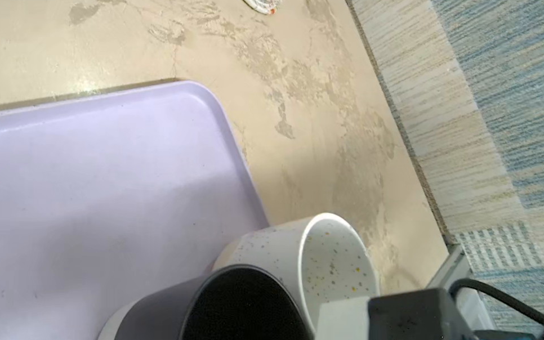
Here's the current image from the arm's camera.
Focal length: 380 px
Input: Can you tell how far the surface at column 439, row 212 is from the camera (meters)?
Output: The surface at column 439, row 212 sits about 0.751 m away.
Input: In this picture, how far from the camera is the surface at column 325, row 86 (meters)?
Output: Depth: 0.549 m.
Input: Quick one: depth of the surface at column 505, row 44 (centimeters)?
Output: 65.2 cm from the camera.
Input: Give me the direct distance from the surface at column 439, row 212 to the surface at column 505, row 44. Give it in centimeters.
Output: Best guess: 26.9 cm.
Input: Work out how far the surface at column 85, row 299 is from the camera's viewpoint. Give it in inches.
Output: 8.5 in.
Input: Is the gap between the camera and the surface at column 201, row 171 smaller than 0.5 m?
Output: Yes
